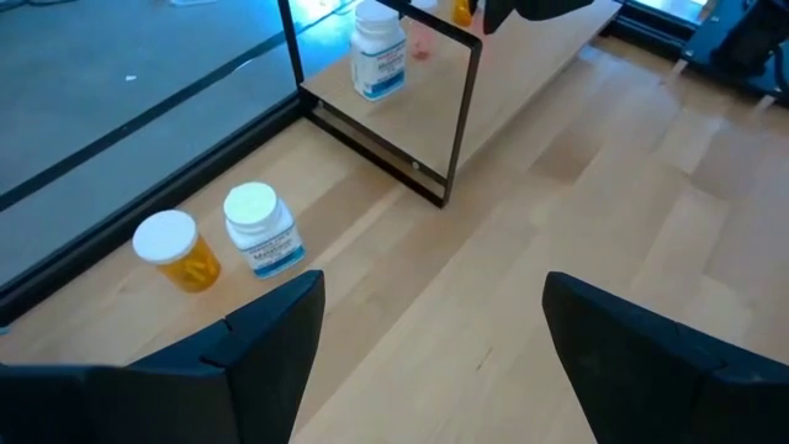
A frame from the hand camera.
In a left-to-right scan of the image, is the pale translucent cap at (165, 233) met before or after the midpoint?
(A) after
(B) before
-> B
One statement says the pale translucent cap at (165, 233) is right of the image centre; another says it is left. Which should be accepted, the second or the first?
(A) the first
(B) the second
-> B
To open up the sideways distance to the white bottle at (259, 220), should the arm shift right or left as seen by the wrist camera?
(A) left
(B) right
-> B
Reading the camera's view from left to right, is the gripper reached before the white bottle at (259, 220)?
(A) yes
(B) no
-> B
